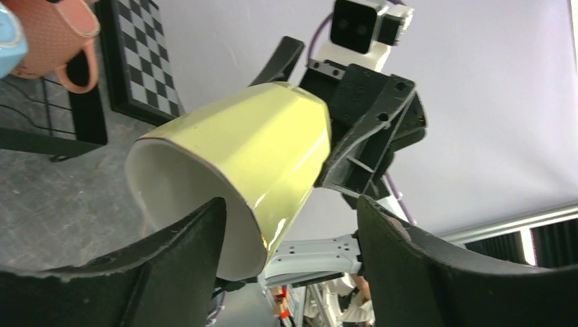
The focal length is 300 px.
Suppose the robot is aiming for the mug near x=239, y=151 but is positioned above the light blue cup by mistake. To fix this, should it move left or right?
right
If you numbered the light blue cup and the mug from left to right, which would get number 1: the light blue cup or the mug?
the light blue cup
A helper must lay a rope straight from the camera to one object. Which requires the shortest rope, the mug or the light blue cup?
the mug
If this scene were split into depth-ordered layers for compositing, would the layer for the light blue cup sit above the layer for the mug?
no
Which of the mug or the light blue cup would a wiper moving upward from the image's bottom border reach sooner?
the mug
